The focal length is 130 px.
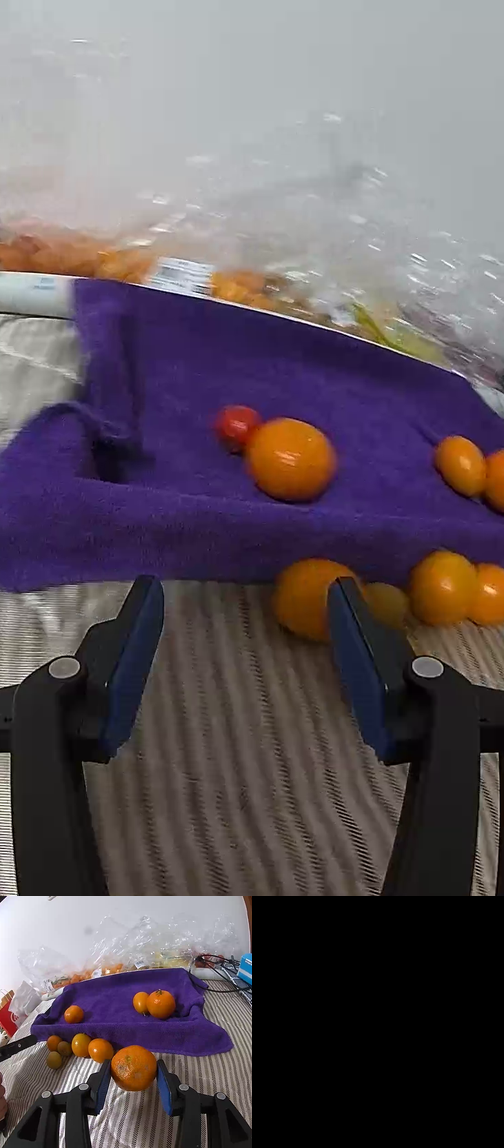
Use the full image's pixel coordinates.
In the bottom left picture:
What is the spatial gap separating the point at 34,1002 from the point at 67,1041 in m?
0.534

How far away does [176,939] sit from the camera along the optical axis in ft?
0.984

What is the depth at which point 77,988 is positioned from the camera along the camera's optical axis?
0.373m

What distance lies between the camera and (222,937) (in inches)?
10.58

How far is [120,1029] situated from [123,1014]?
76 mm

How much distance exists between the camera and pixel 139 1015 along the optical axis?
21.7cm

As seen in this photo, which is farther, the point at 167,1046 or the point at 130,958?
the point at 130,958

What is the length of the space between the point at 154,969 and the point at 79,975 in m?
0.332

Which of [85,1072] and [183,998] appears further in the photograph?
[183,998]

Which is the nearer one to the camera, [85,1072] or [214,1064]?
[214,1064]

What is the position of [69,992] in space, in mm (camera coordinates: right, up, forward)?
(-170, 91, 355)

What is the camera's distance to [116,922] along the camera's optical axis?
34.5 centimetres

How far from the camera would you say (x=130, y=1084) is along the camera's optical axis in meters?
0.093

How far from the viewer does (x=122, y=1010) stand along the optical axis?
9.62 inches

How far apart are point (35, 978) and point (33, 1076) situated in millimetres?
402

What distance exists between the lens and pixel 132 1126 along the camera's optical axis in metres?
0.094

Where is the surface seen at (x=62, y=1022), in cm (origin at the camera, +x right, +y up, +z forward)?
(-14.8, 0.0, 27.6)
